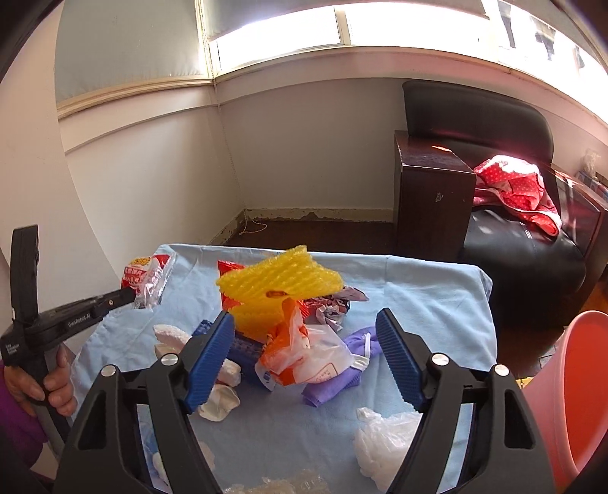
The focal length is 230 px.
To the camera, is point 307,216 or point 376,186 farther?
point 307,216

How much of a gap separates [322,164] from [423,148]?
691 millimetres

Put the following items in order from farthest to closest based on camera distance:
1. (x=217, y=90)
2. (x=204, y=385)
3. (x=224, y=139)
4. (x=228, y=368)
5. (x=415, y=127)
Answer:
(x=224, y=139), (x=217, y=90), (x=415, y=127), (x=228, y=368), (x=204, y=385)

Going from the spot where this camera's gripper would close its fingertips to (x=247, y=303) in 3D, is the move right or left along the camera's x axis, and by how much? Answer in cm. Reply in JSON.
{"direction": "left", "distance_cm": 4.4}

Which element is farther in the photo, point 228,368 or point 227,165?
point 227,165

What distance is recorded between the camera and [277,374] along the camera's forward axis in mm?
146

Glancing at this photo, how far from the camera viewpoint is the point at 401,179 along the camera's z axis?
0.472 m

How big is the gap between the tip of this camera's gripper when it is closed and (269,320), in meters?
0.051

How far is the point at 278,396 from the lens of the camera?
0.595 ft

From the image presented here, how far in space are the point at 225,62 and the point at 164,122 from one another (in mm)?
591

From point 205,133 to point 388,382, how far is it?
52.52 inches

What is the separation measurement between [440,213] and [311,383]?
1.561 ft

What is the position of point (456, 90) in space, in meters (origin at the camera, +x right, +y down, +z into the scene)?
(0.657, -0.694, 0.675)

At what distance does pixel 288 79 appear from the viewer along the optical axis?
94.2 cm

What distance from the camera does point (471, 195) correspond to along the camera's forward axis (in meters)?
0.419

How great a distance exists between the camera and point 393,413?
151mm

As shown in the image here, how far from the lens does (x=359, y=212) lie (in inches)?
52.41

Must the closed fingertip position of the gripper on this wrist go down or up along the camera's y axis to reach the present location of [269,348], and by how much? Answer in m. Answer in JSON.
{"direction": "down", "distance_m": 0.030}

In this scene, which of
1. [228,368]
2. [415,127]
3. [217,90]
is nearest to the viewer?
[228,368]

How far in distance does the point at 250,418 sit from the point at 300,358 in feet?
0.291

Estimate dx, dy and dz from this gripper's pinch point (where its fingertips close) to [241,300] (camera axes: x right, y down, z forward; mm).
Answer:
(-48, 0, 36)

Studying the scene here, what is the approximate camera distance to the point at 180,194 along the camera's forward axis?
1.002 meters

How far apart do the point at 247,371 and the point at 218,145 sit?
1.339 metres

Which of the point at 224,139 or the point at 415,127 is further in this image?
the point at 224,139

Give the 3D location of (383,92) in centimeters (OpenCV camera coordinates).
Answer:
(37.3, -74.9, 88.5)

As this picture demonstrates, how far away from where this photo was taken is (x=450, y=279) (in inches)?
9.76

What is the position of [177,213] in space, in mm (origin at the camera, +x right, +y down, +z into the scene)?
(-612, -177, 996)
